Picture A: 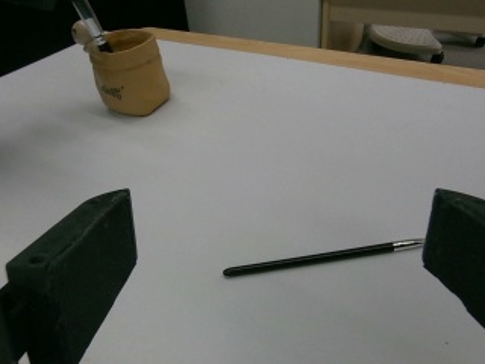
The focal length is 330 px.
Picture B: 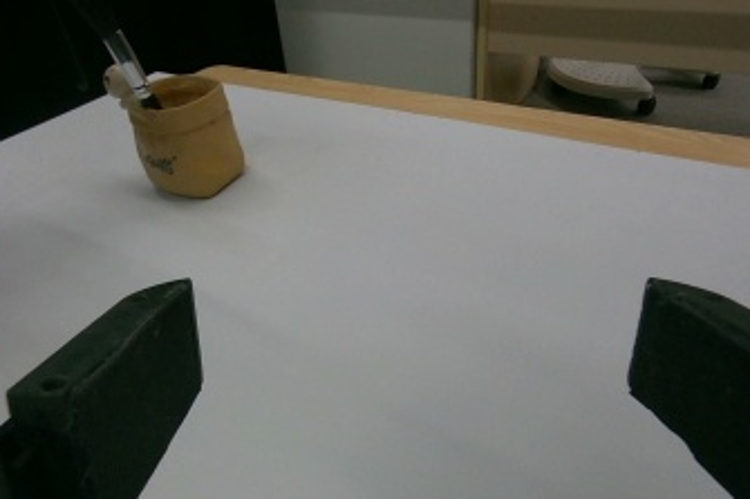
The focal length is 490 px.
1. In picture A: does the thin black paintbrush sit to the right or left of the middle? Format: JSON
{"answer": "right"}
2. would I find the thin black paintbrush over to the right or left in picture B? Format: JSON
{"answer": "left"}
